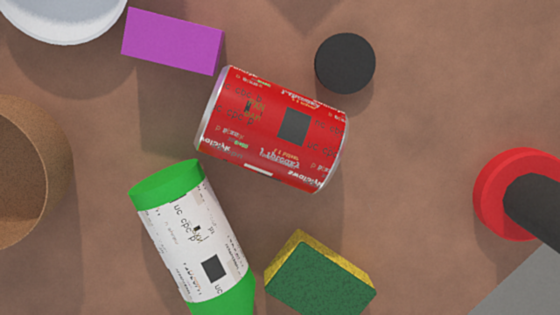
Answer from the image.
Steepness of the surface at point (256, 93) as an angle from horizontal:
47°
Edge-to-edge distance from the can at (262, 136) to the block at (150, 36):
0.5 centimetres
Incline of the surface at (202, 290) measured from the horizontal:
9°
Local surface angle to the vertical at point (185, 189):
54°
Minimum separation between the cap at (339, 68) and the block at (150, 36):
8.1 centimetres
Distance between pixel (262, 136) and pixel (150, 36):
11.4 centimetres
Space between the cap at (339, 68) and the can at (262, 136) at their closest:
1.7 centimetres
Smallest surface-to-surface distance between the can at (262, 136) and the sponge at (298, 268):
4.9 centimetres
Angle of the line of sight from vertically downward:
15°
